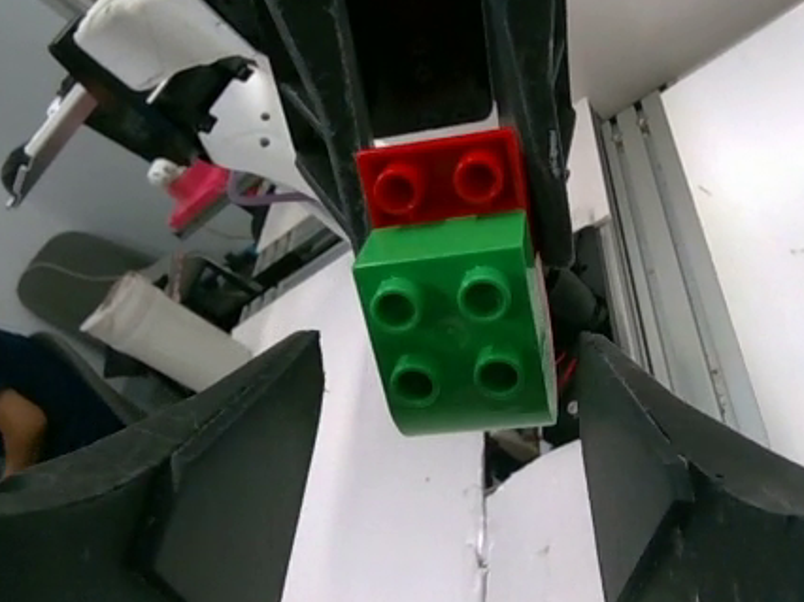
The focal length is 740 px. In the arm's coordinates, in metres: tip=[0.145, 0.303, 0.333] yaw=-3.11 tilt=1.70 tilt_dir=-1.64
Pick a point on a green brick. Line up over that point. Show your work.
Green brick: pixel (450, 321)
Going straight down, the gripper lands at: (446, 348)
Error right in the picture ≈ 0.009 m
Error up in the picture ≈ -0.005 m, after correcting for the viewing angle (in raw pixels, the point is above the landing spot)
Picture right, in the arm's axes = (cos(yaw), sin(yaw)) = (cos(-3.11), sin(-3.11)) = (-1.000, -0.032)
Picture up, in the arm's axes = (-sin(yaw), cos(yaw)) = (0.032, -1.000)
Move = error right * picture right + error up * picture up = 0.009 * (-1.000, -0.032) + (-0.005) * (0.032, -1.000) = (-0.009, 0.005) m
Target = tip + move = (0.145, 0.303) + (-0.009, 0.005) = (0.136, 0.308) m
Distance to move = sqrt((-0.009)^2 + 0.005^2) = 0.010 m
Lined up before moving (within 0.02 m)? 0.010 < 0.02, so yes
